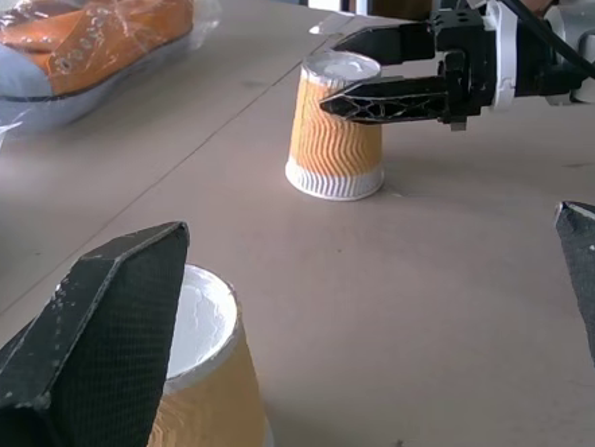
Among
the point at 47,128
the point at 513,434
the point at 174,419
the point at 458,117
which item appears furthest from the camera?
the point at 47,128

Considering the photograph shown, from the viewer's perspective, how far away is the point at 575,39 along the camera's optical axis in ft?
0.923

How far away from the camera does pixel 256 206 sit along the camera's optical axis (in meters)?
0.364

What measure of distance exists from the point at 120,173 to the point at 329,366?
0.226 m

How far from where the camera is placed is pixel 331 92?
32.5 cm

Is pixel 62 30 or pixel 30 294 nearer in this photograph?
pixel 30 294

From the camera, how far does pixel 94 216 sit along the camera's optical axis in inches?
14.01

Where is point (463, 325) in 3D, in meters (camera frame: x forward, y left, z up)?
(0.277, -0.087, -0.053)

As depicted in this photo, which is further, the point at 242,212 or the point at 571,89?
the point at 242,212

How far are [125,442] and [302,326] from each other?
208 mm

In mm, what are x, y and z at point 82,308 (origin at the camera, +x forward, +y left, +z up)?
(67, 26, -10)

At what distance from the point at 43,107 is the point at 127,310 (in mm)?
394

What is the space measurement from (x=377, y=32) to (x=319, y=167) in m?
0.098

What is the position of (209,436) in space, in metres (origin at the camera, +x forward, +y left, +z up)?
(0.177, 0.029, -0.069)

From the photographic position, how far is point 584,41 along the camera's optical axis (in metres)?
0.280

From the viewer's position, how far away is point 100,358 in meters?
0.067

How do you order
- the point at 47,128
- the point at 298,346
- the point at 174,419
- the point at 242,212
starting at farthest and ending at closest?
the point at 47,128, the point at 242,212, the point at 298,346, the point at 174,419

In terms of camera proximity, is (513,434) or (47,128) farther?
(47,128)

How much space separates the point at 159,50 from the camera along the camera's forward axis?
20.53 inches

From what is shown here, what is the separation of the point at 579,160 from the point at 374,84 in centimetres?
20.8

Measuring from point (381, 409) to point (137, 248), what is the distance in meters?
0.187

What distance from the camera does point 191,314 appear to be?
0.565 feet

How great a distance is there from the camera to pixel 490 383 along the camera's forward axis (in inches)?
9.77
